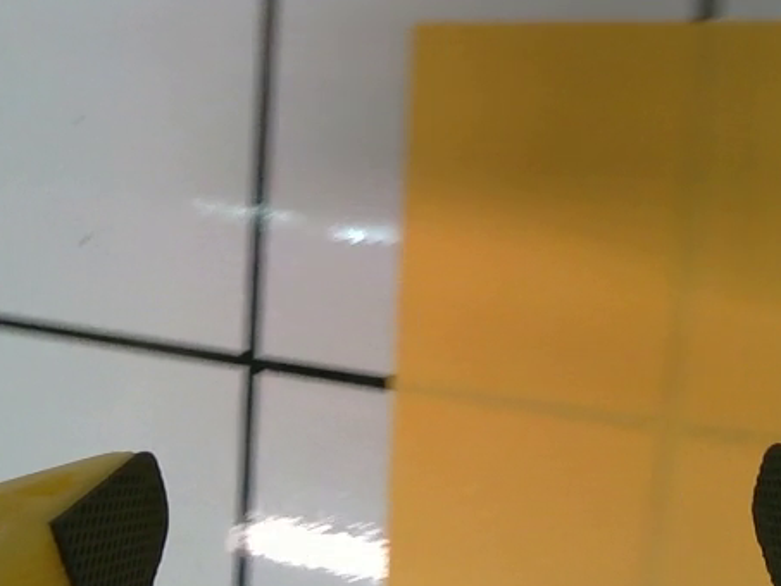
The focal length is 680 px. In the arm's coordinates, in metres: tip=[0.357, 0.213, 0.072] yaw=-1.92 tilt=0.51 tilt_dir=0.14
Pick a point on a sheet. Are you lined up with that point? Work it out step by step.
Sheet: at (687, 331)
Going straight down, the gripper lands at: (527, 380)
Offset right in the image ≈ 0.034 m
Offset up in the image ≈ 0.012 m
Image right, in the arm's axes = (cos(yaw), sin(yaw)) = (cos(-1.92), sin(-1.92)) = (-0.342, -0.940)
Image up, in the arm's axes = (-sin(yaw), cos(yaw)) = (0.940, -0.342)
Move = offset right × image right + offset up × image up = 0.034 × (-0.342, -0.940) + 0.012 × (0.940, -0.342) = (0.000, -0.036) m
Goal = tip + move = (0.357, 0.213) + (0.000, -0.036) = (0.357, 0.177) m
Length of the move = √(0.000² + (-0.036)²) = 0.036 m
Lined up (within 0.02 m)? 0.036 ≥ 0.02, so no
